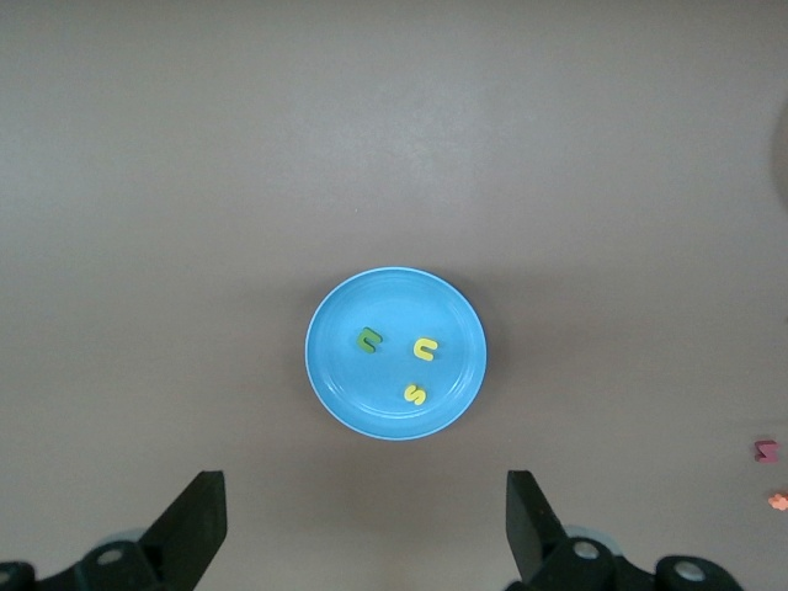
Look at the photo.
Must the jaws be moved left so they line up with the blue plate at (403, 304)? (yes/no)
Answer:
no
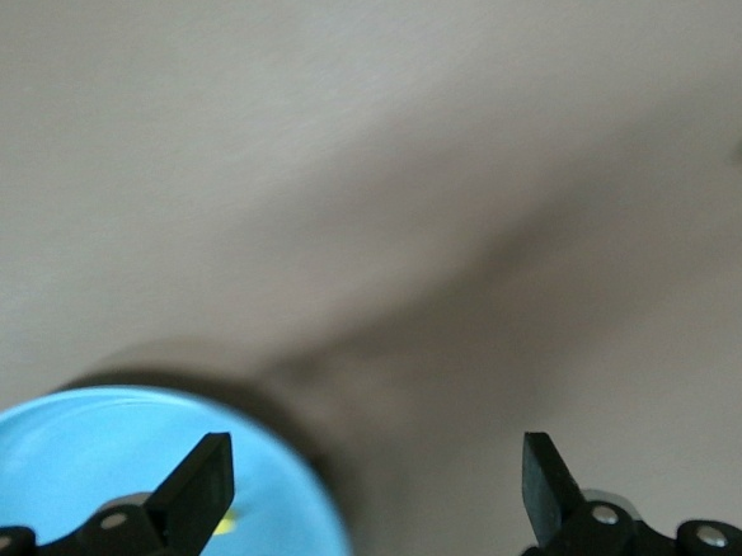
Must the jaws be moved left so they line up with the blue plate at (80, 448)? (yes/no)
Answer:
yes
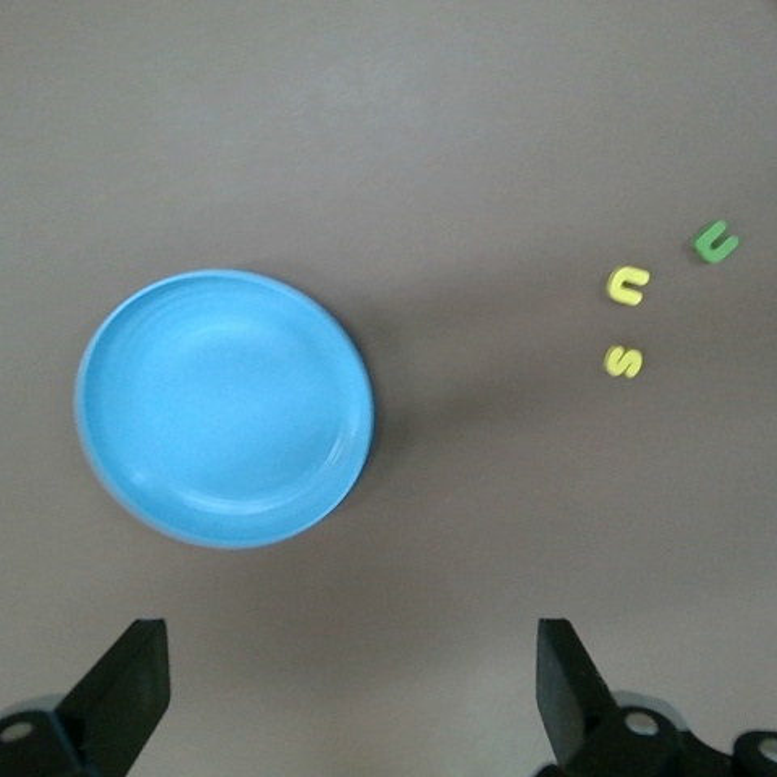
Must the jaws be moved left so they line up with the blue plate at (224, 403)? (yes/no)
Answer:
yes
